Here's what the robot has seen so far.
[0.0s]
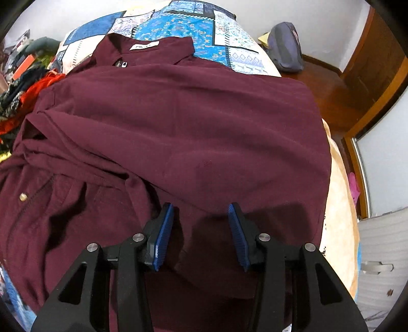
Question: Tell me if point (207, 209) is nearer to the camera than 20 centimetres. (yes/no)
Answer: Yes

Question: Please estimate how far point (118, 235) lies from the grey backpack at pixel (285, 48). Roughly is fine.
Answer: They're about 137 centimetres apart.

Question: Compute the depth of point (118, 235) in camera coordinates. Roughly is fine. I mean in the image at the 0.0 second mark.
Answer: About 10 centimetres from the camera.

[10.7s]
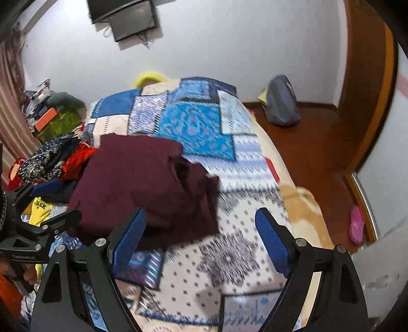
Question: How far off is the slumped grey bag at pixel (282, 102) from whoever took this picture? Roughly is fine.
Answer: The depth is 111 centimetres.

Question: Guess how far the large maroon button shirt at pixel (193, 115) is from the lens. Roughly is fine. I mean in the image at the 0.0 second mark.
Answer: It's about 14 centimetres away.

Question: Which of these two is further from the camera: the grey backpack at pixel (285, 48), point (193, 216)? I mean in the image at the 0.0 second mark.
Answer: Probably the grey backpack at pixel (285, 48).

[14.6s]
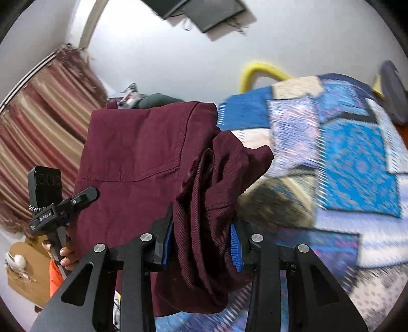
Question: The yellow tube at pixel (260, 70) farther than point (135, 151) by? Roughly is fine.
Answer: The gap is 79 centimetres.

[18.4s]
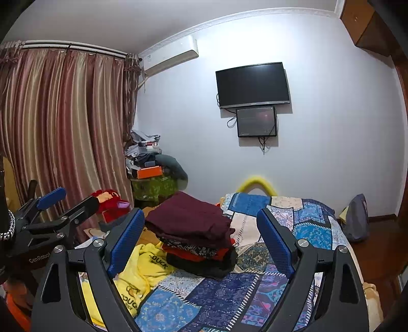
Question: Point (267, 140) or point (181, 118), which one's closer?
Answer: The closer one is point (267, 140).

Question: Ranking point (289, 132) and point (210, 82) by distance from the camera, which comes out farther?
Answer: Point (210, 82) sits farther back.

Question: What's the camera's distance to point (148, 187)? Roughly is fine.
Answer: I'd estimate 163 centimetres.

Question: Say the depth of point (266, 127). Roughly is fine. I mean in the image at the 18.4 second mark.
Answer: Somewhere near 131 centimetres.

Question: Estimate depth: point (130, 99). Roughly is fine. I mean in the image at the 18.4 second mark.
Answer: About 185 centimetres.

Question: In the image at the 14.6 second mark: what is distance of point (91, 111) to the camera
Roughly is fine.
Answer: 140 centimetres, roughly.

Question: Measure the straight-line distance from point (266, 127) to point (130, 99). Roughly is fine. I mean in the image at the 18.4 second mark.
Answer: About 176 centimetres apart.

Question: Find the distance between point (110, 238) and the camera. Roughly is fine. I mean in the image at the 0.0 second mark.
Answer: Looks like 10 centimetres.

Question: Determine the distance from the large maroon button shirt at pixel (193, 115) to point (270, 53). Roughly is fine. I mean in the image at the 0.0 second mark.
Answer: Roughly 126 centimetres in a straight line.

